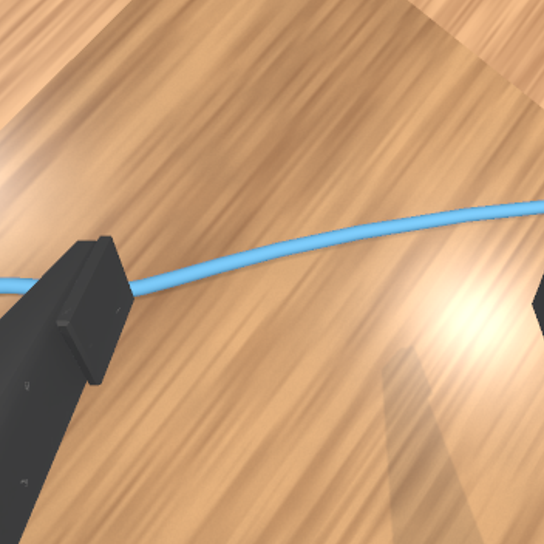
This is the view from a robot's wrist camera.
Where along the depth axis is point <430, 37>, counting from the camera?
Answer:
Close to 21.4 cm.
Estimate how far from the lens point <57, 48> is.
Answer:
The depth is 21.1 cm.
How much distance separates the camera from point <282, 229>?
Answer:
20.9 cm or so.
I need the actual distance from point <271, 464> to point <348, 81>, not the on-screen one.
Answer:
Roughly 15.6 cm.
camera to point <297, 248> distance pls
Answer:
Somewhere near 20.3 cm.
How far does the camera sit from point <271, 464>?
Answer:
Point <271, 464> sits about 20.5 cm away.
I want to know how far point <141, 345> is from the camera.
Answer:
20.6 cm.
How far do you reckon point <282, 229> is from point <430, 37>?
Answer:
Around 10.9 cm.
